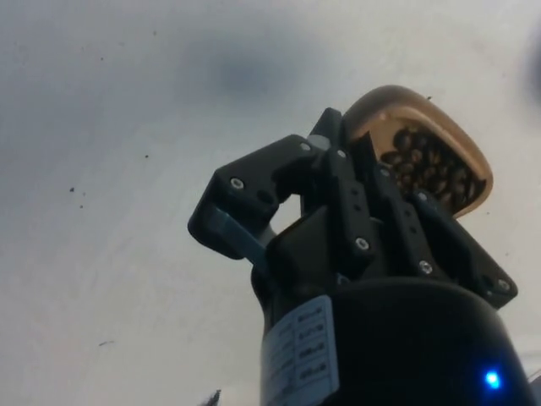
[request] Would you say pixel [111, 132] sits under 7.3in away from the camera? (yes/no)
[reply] no
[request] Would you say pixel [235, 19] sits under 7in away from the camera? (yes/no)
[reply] no
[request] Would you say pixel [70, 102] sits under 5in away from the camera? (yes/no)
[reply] no
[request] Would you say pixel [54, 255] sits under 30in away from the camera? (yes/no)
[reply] yes
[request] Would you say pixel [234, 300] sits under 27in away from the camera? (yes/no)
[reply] yes
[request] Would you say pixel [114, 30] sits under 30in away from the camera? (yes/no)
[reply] yes
